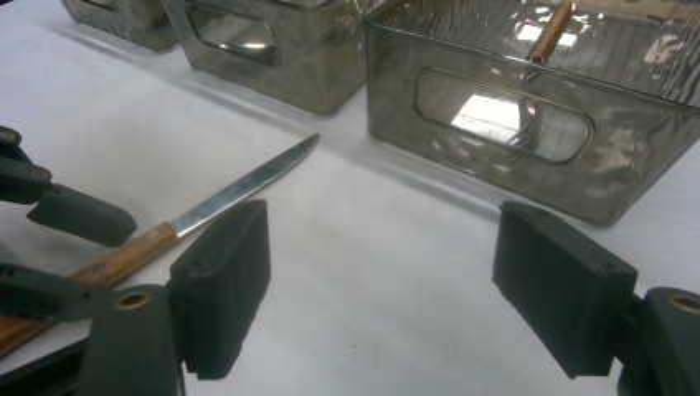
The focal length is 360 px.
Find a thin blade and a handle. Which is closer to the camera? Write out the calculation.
Thin blade: pixel (271, 170), depth ≈ 22.3 cm
Handle: pixel (127, 259), depth ≈ 17.7 cm
Compare the depths: 17.7 < 22.3
Answer: handle
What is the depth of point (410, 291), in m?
0.171
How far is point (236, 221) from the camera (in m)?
0.083
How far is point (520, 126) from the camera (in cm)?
19.5
